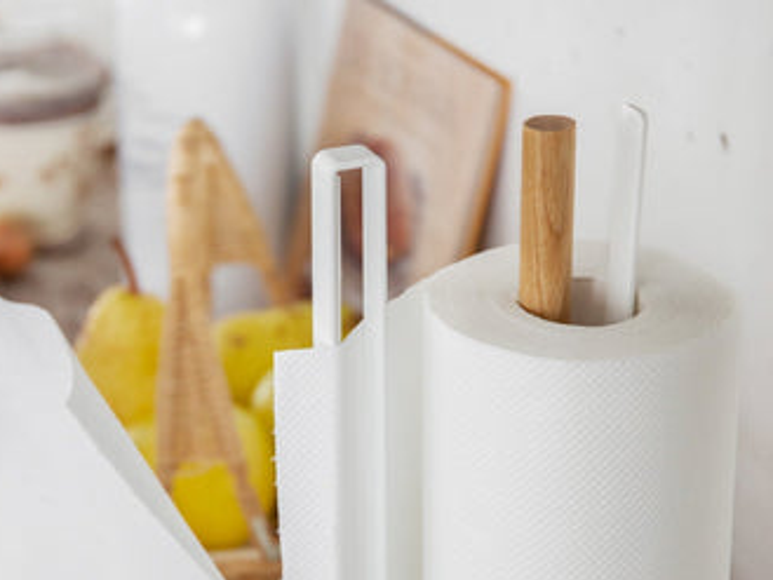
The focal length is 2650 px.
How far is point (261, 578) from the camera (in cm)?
115.5
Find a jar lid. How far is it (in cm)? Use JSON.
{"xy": [15, 83], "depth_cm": 158.4}
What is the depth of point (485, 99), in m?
1.28
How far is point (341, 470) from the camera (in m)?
0.93
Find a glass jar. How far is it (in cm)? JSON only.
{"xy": [17, 132], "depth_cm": 157.5}
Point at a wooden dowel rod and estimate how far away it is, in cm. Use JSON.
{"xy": [548, 214], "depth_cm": 91.2}
